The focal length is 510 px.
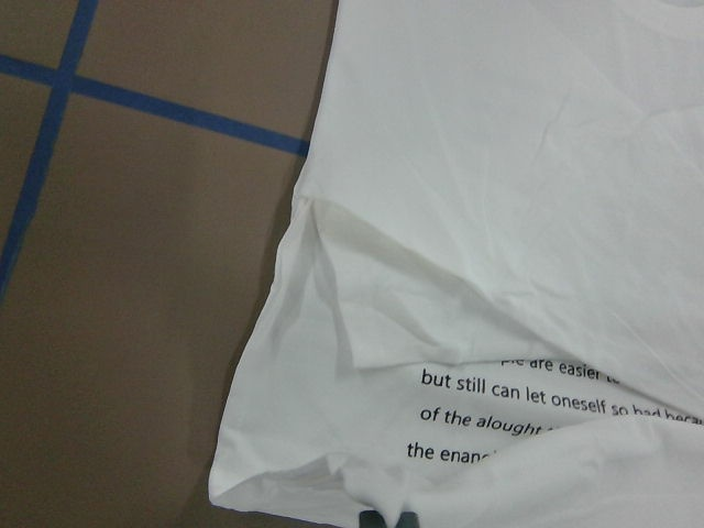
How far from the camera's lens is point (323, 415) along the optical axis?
299 mm

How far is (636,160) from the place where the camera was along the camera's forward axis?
1.205 feet

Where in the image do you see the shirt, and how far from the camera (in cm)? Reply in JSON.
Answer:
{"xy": [495, 220], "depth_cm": 33.6}

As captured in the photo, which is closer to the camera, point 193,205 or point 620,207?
point 193,205

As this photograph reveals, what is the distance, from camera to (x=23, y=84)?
279mm

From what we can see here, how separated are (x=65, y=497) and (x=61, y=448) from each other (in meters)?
0.026

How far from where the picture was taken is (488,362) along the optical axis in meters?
0.325

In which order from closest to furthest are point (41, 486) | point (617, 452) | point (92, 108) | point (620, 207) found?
point (41, 486) < point (92, 108) < point (617, 452) < point (620, 207)

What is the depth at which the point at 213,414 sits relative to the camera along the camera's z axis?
28.7 centimetres

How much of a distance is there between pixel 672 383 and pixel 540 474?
0.467 feet

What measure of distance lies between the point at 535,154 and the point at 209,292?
232 millimetres

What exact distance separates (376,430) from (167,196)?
0.184 meters

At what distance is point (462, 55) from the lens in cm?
34.4

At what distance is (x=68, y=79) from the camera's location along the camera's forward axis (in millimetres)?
285

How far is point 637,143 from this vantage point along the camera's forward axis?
369 millimetres

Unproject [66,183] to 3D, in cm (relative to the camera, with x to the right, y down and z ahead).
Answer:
(-15.7, -4.6, 28.0)

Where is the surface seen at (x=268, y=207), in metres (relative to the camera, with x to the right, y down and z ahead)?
(-0.050, -0.036, 0.304)

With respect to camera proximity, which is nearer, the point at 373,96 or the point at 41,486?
the point at 41,486
